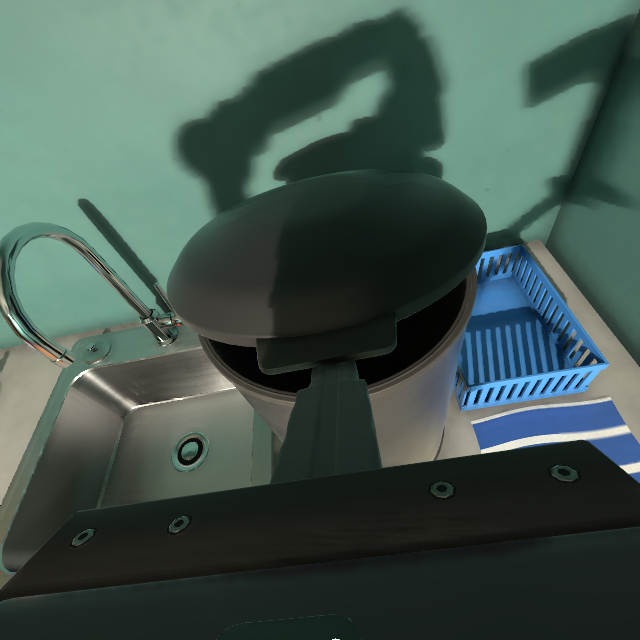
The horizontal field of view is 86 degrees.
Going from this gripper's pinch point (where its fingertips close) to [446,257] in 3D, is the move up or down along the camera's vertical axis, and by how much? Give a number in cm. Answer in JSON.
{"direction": "up", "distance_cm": 6.6}

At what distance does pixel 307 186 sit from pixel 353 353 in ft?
0.56

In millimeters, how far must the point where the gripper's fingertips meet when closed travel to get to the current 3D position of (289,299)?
49

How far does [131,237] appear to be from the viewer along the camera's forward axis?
65.5 cm

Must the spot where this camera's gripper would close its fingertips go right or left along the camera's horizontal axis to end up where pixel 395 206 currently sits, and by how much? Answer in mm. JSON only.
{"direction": "right", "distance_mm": 40}

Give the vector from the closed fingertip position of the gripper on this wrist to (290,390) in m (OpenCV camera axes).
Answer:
(-0.058, 0.085, 0.378)

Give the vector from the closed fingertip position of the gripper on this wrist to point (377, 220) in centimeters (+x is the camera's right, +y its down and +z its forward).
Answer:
(2.6, -9.2, 3.0)

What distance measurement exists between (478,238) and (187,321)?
0.625 ft

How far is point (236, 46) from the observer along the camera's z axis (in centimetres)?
44.6

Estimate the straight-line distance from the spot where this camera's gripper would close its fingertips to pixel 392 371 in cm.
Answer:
42.5

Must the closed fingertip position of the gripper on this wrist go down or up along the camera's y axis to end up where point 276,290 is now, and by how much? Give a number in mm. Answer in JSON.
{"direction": "up", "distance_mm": 47}

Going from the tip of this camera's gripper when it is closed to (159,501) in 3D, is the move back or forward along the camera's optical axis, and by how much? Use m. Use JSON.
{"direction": "back", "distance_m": 0.108}

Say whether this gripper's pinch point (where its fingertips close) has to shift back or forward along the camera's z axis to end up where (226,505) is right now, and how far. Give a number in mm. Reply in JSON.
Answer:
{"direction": "back", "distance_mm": 114}

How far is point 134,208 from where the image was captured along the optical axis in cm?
60.9

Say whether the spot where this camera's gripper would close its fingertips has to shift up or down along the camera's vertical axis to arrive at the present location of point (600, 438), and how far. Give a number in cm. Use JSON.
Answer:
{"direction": "down", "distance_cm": 13.9}

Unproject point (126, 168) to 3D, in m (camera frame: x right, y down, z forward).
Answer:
(-0.313, -0.245, 0.554)

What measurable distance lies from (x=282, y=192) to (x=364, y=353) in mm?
176

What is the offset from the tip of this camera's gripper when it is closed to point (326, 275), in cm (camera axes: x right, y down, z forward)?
(-0.6, -5.5, 0.5)

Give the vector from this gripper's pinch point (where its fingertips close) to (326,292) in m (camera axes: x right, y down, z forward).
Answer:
(-0.006, -0.045, 0.000)

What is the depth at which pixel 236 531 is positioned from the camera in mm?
62
